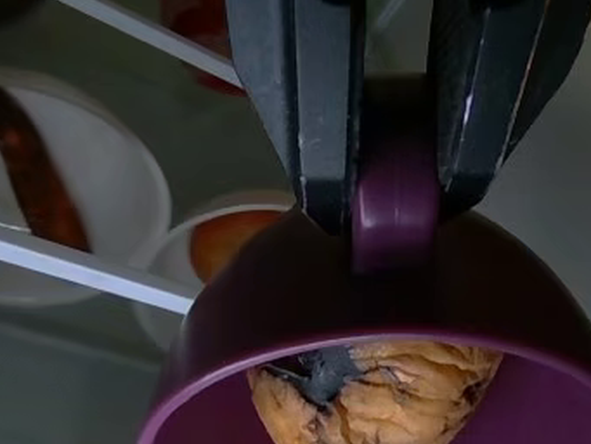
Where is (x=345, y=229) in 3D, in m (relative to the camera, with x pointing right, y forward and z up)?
(0.007, 0.098, -0.001)

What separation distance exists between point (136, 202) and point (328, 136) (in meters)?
0.282

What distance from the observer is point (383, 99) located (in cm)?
8.9

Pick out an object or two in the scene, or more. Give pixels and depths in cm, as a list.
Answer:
- purple bowl [427, 398]: 12.8 cm

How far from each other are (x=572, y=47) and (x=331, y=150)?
0.028m

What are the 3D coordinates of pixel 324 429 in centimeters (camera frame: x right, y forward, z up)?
(0.6, 13.9, -4.3)

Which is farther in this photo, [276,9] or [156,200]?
[156,200]

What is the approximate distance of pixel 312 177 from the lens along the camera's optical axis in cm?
8.7

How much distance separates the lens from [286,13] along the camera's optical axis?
7.1cm

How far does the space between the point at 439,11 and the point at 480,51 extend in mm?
14

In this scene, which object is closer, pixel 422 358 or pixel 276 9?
pixel 276 9

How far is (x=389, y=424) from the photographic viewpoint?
0.438 feet

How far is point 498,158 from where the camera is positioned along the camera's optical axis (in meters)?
0.082

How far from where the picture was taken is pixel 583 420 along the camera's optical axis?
13.4cm

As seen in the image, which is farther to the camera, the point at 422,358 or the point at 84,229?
the point at 84,229

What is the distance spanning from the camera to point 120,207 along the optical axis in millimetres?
350

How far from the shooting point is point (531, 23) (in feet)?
0.227

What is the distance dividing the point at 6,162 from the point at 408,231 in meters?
0.283
